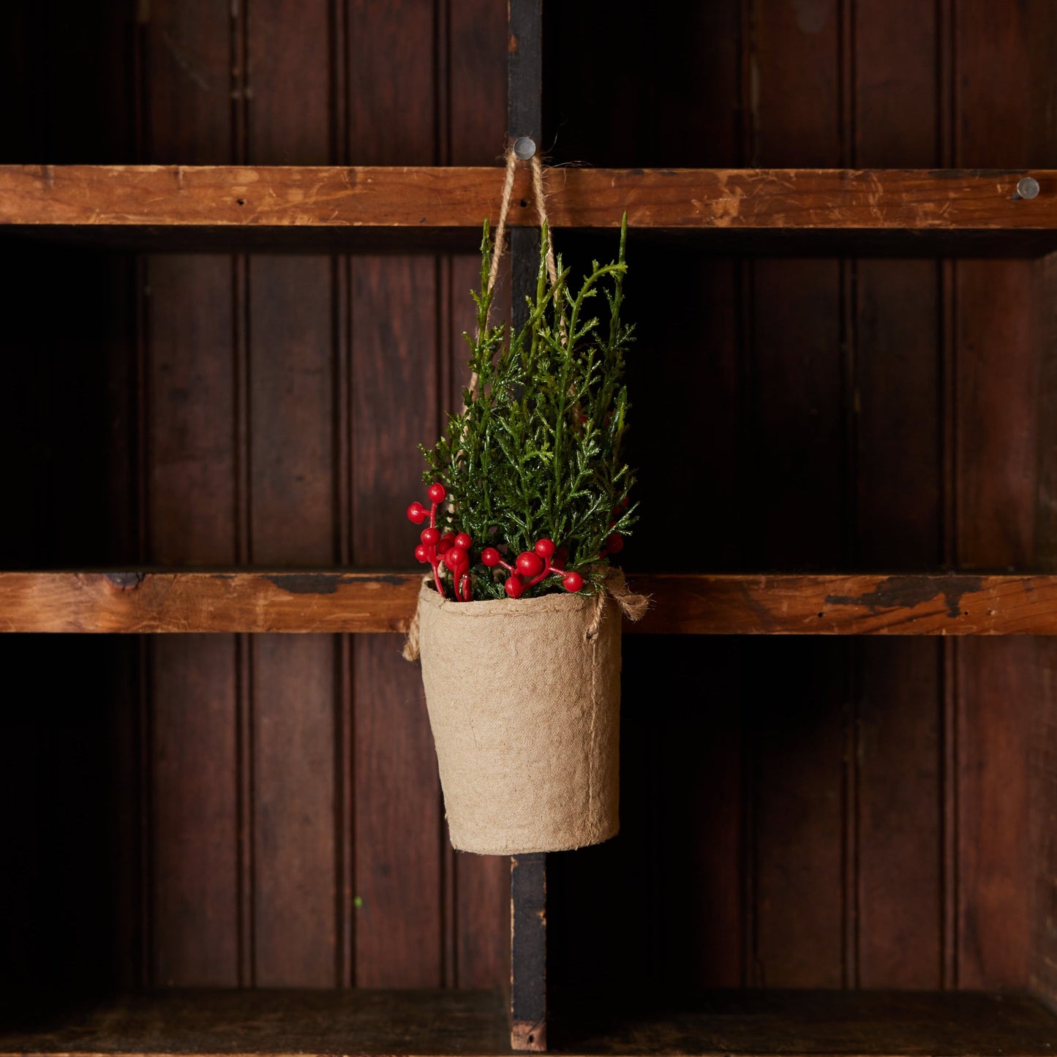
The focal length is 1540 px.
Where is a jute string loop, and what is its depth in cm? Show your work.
Location: (552, 273)
Edges: (510, 150), (594, 628)
Apparent size = √((594 − 510)² + (628 − 150)²) = 485 px
Real size ≈ 24.5 cm
Depth = focal length × real size / apparent size = 1540 × 24.5 / 485 = 77.8 cm
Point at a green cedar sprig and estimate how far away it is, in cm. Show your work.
Location: (543, 426)
Edges: (527, 594), (546, 226)
Apparent size = √((546 − 527)² + (594 − 226)²) = 368 px
Real size ≈ 18.4 cm
Depth = focal length × real size / apparent size = 1540 × 18.4 / 368 = 77.0 cm
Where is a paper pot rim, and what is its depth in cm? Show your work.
Location: (503, 603)
Edges: (418, 601), (596, 603)
Apparent size = √((596 − 418)² + (603 − 601)²) = 178 px
Real size ≈ 8.7 cm
Depth = focal length × real size / apparent size = 1540 × 8.7 / 178 = 75.3 cm
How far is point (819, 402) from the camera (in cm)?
100.9
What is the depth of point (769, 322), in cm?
100.4
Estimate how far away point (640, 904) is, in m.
1.007
